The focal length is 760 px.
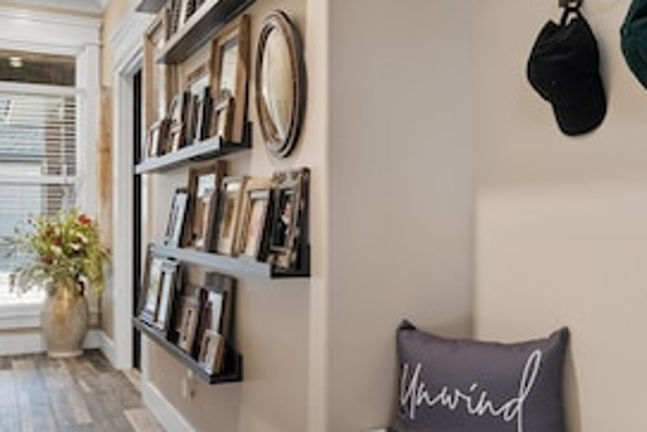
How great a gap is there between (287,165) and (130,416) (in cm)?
228

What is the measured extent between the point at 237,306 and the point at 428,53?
1202 mm

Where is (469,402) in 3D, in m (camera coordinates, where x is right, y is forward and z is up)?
(0.34, 1.77, -0.43)

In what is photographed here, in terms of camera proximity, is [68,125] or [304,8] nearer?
[304,8]

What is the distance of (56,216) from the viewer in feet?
19.0

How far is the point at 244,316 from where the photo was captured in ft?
8.71

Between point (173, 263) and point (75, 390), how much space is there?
1.59 meters

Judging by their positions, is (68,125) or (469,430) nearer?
(469,430)

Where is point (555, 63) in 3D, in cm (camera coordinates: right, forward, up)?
(51, 162, 33)

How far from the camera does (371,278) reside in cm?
197

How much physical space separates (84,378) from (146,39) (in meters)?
2.14

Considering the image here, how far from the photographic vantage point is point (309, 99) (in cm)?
205

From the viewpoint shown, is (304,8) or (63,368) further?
(63,368)

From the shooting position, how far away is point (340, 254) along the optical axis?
76.4 inches

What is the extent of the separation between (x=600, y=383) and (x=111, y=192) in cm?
444

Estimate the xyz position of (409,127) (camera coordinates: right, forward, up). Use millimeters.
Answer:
(230, 1994, 237)

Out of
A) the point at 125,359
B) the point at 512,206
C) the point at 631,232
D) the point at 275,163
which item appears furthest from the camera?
the point at 125,359

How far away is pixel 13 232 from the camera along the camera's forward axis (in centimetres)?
568

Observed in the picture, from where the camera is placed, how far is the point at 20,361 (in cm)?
539

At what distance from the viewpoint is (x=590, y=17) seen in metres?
1.65

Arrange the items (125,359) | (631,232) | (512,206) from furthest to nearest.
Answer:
(125,359) > (512,206) > (631,232)

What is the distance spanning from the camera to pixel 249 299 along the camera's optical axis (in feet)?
8.57

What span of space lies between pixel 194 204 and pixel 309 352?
1.23 metres
